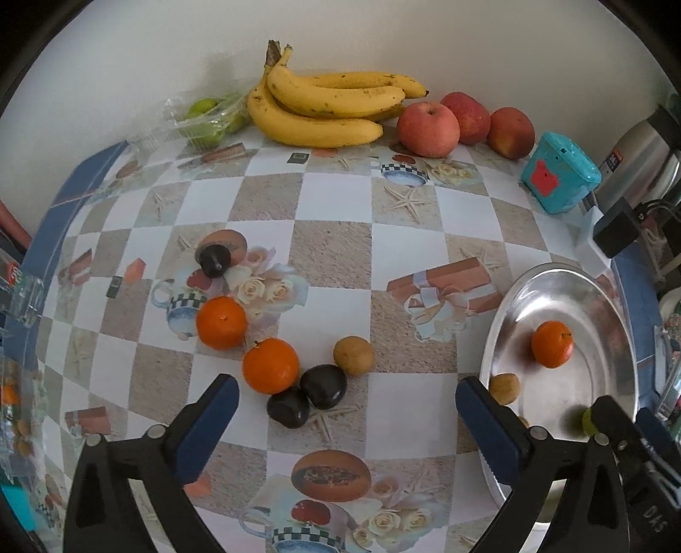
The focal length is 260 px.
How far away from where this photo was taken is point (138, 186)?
244 millimetres

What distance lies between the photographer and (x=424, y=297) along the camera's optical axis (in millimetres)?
197

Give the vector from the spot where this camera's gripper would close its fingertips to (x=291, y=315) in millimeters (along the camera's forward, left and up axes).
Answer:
(60, 39, 23)

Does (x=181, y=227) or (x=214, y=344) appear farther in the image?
(x=181, y=227)

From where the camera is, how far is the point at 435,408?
167 millimetres

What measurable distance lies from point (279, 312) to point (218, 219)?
11.8cm

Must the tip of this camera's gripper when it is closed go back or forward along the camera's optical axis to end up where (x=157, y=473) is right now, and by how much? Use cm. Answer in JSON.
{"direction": "back", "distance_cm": 8.6}

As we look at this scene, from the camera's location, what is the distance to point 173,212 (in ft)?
0.743

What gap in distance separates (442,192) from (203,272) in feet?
0.797

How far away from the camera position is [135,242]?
0.214 m

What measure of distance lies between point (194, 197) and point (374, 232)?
195 millimetres

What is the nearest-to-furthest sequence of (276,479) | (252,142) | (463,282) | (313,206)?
(276,479) < (463,282) < (313,206) < (252,142)

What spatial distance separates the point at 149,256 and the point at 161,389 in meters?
0.134

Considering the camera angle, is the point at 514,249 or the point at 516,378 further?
the point at 514,249

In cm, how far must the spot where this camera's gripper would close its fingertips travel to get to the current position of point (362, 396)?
5.2

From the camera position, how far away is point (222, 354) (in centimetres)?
17.8

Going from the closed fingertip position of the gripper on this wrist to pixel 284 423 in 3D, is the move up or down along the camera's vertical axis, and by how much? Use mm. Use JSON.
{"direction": "down", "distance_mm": 44}

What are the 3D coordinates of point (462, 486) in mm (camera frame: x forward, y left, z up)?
(142, -87, -138)

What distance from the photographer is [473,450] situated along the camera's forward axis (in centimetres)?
15.4

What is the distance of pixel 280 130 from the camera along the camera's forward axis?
24.5 centimetres

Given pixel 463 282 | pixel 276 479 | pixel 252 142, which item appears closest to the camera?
pixel 276 479

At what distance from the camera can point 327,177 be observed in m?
0.241

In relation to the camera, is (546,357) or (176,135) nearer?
(546,357)

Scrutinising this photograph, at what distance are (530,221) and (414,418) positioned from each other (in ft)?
0.818

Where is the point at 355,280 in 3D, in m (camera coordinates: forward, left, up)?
(0.201, -0.008, 0.015)

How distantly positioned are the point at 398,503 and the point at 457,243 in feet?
0.715

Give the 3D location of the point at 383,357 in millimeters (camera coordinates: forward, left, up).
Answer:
(181, -27, -41)
